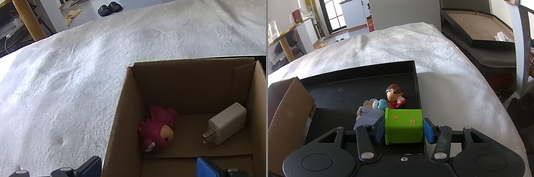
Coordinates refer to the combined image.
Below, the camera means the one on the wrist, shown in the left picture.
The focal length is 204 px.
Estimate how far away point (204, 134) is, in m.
0.230
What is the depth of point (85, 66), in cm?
48.1
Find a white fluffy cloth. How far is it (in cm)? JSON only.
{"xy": [43, 81], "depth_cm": 48.8}
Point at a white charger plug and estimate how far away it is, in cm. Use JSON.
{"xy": [226, 122], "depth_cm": 22.4}
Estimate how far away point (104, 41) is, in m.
0.547
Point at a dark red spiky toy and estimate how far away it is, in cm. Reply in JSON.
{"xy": [158, 129], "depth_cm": 23.6}
